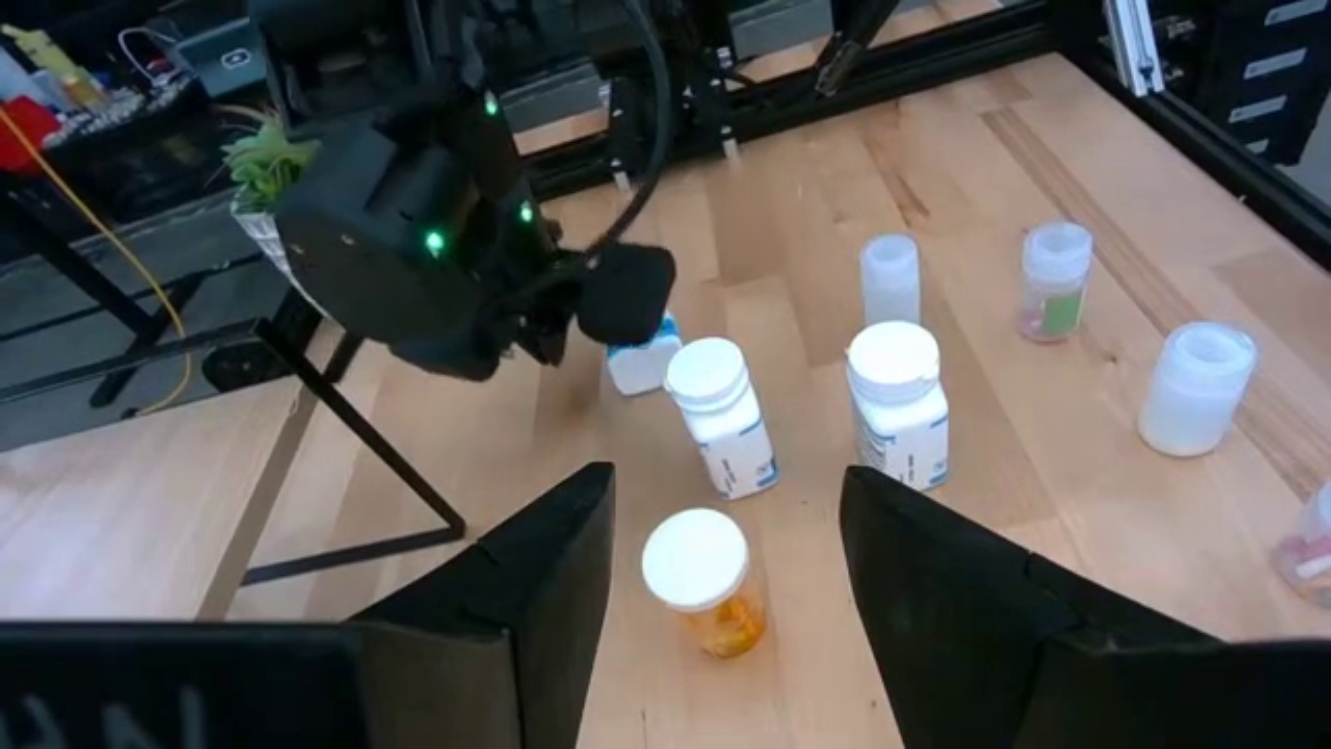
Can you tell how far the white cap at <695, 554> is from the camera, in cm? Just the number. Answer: 28.7
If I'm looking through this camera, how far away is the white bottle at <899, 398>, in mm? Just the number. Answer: 302
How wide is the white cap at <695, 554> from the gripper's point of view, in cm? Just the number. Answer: 4.5
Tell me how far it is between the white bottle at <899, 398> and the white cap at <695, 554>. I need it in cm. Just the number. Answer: 11.4
